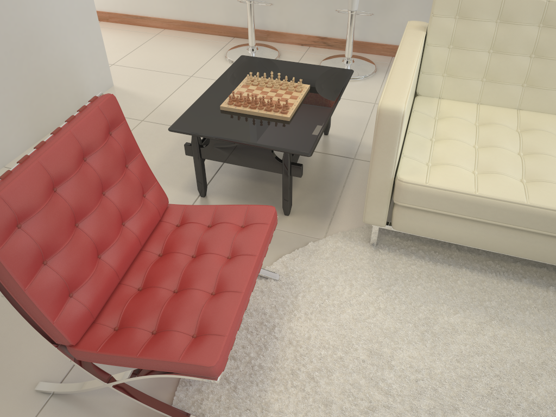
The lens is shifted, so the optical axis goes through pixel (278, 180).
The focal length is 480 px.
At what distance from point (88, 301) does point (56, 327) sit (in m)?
0.12

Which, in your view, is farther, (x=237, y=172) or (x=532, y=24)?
(x=237, y=172)

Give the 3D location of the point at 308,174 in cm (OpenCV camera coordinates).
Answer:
(17, -3, 265)

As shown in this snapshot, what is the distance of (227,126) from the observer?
2258 mm

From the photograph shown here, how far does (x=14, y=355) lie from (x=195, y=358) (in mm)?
888

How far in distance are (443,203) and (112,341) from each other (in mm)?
1283

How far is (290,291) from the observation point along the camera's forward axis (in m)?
2.00

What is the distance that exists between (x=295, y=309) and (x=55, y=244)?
955 mm

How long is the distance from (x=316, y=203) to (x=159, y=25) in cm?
285

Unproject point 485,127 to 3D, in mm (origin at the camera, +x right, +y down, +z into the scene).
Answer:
(945, -241, 2193)

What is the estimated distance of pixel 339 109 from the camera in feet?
10.6

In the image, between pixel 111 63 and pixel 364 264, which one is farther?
pixel 111 63

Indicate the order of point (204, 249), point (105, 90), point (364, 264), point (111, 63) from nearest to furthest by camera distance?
point (204, 249), point (364, 264), point (105, 90), point (111, 63)

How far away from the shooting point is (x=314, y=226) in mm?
2319

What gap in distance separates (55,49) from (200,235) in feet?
6.16

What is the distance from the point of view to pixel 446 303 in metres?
1.94

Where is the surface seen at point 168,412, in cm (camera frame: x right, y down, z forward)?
(-35, 74, 153)

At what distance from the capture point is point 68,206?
4.74 ft

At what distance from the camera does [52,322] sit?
136 cm

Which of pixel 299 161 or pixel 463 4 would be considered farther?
pixel 299 161

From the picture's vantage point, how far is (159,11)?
4.39m

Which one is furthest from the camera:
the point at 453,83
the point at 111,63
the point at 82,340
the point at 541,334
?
the point at 111,63

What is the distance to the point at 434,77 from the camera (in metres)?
2.38
